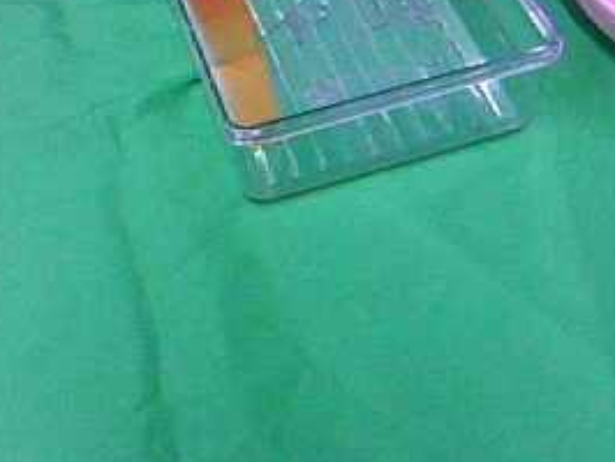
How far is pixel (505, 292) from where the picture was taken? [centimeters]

~42.2 centimeters.

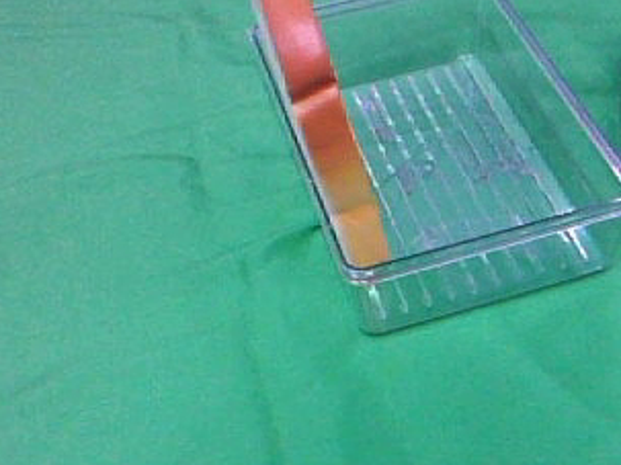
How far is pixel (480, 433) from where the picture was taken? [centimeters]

~40.6 centimeters.

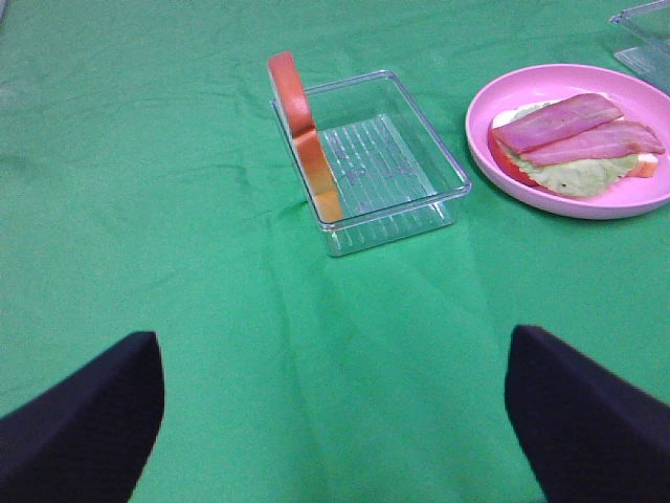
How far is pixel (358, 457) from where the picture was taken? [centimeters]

~34.1 centimeters.

